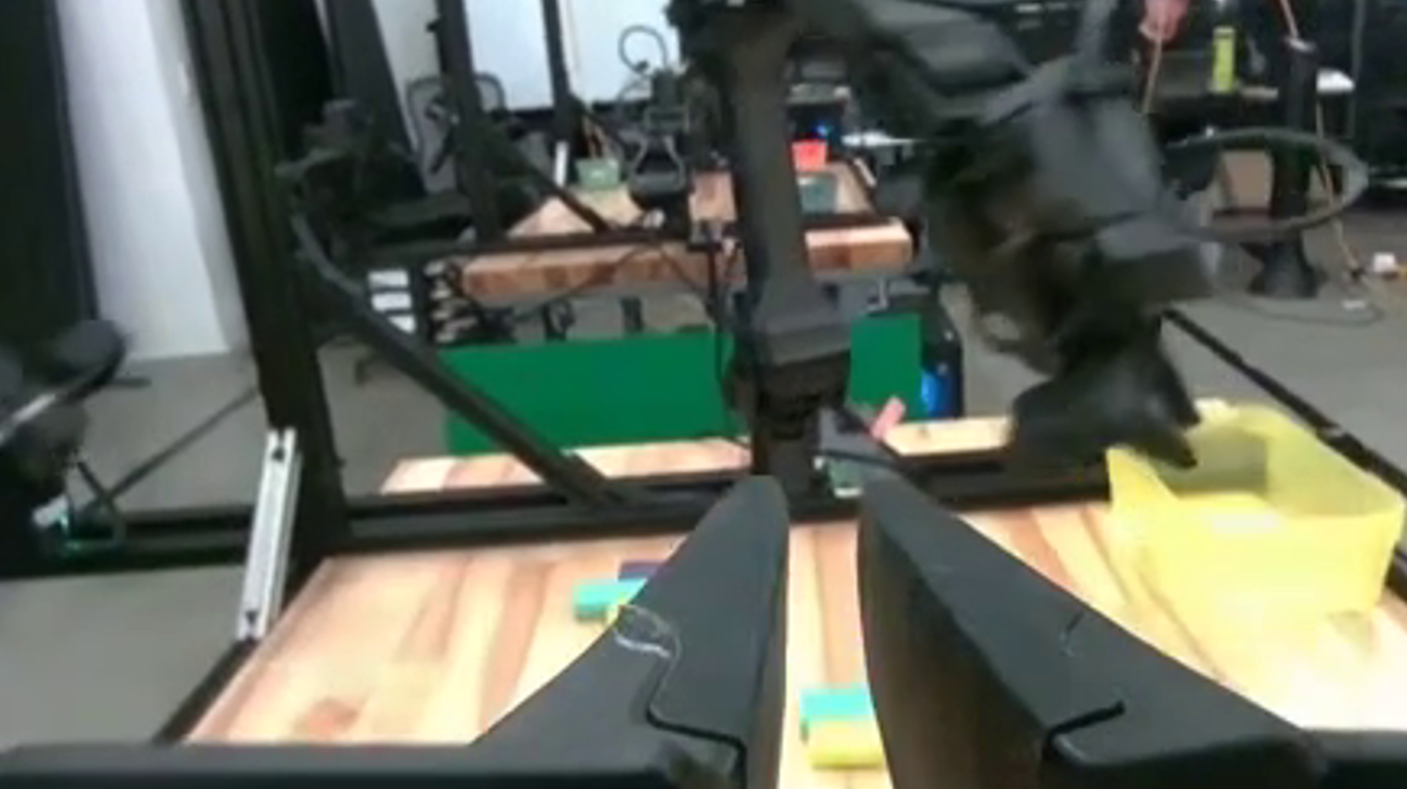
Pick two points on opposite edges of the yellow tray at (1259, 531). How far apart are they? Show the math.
True size ≈ 18.6 cm
Opposite edges: (1114, 510), (1405, 510)
Size in pixels = 1405 - 1114 = 291 px
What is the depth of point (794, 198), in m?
0.75
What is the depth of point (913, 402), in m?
1.83
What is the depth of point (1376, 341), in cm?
367.4
